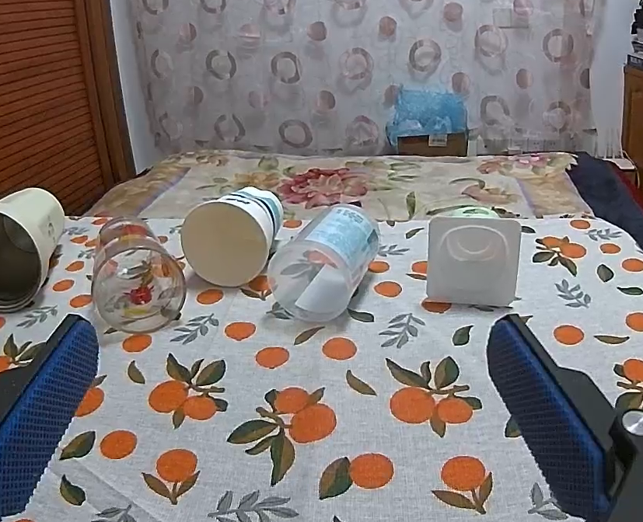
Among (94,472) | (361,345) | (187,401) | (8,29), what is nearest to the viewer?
(94,472)

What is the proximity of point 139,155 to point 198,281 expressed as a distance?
224.9 centimetres

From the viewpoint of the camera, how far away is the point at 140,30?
2.12 m

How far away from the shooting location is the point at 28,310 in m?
0.35

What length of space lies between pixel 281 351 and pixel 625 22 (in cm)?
232.8

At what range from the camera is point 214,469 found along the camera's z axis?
21.8 cm

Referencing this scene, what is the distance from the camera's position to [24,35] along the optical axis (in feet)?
3.17

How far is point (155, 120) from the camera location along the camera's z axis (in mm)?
2341

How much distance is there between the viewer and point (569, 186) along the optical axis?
3.951 ft

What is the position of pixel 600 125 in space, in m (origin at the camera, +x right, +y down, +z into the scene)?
(1.361, -0.598, 1.960)

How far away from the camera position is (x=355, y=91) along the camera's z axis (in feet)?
6.96

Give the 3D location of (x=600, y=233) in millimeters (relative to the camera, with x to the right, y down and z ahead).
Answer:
(259, -17, 391)

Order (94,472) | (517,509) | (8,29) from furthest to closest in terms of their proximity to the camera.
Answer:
1. (8,29)
2. (94,472)
3. (517,509)

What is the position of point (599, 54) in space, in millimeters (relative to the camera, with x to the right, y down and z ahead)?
(1330, -905, 1815)

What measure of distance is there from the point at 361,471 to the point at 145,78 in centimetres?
245.5

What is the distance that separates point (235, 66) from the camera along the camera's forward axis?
2.15 m

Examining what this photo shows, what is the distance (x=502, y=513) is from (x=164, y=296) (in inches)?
10.95

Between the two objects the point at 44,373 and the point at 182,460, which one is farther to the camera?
the point at 182,460

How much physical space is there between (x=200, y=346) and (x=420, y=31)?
2.03m

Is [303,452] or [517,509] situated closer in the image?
[517,509]

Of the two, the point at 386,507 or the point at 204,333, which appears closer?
the point at 386,507

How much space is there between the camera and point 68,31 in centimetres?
113.6

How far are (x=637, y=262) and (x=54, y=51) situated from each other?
4.560ft
